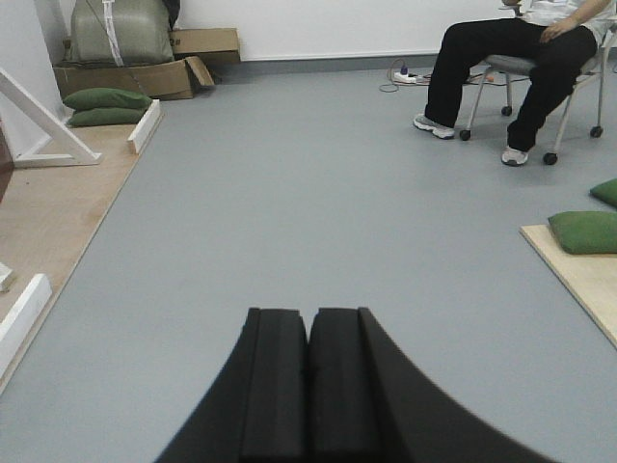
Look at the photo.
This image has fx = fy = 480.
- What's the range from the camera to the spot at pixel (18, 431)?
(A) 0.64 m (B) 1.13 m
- (B) 1.13 m
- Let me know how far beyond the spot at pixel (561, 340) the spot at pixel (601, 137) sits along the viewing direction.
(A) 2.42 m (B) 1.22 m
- (B) 1.22 m
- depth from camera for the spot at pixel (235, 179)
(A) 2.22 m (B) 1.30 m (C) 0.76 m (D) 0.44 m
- (A) 2.22 m
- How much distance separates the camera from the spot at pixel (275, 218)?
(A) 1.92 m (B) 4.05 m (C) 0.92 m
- (A) 1.92 m
